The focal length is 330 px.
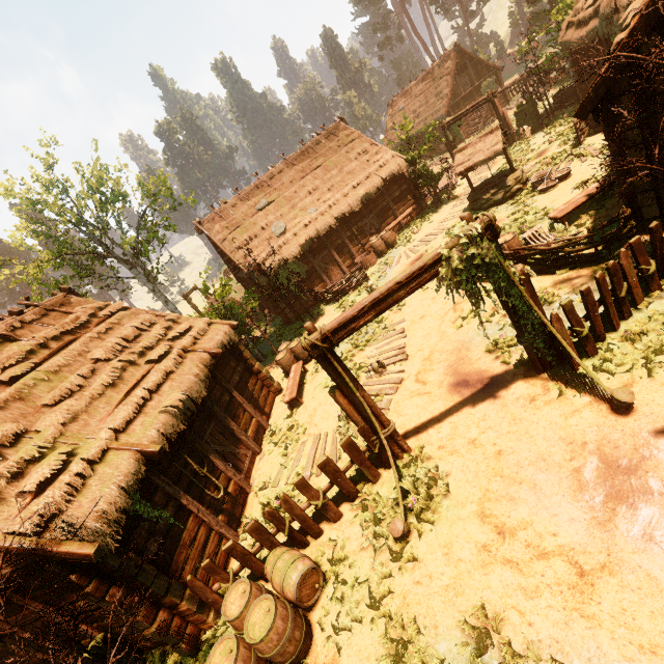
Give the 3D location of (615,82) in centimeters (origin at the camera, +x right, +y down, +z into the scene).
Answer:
(593, -521, 694)

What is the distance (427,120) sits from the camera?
36.3m

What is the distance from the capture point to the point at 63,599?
644 cm

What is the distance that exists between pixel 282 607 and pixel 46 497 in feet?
14.9

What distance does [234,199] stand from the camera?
2125 cm

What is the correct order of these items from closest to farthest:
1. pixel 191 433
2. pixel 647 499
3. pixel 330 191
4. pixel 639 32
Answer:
pixel 647 499, pixel 639 32, pixel 191 433, pixel 330 191

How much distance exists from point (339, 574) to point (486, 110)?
40468 mm

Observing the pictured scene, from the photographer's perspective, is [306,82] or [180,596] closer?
[180,596]

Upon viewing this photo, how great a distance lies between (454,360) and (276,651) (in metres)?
7.16

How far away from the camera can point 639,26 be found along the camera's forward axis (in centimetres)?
626

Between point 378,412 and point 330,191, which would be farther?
point 330,191

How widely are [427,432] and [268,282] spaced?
13804 millimetres

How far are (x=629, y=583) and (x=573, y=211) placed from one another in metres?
10.7

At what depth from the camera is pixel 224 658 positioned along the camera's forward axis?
16.9 feet

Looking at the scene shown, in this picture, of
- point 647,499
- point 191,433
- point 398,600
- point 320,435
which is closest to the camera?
point 647,499

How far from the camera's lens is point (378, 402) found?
9.48 metres

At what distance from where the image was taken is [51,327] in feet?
34.3

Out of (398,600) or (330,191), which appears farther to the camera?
(330,191)

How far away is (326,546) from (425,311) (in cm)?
822

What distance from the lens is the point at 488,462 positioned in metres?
6.26

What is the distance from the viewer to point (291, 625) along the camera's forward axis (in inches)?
207

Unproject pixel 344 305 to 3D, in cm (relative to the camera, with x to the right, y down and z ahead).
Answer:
(65, -133, 1666)

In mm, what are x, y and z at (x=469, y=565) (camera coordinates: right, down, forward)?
(2109, 3590, 5094)
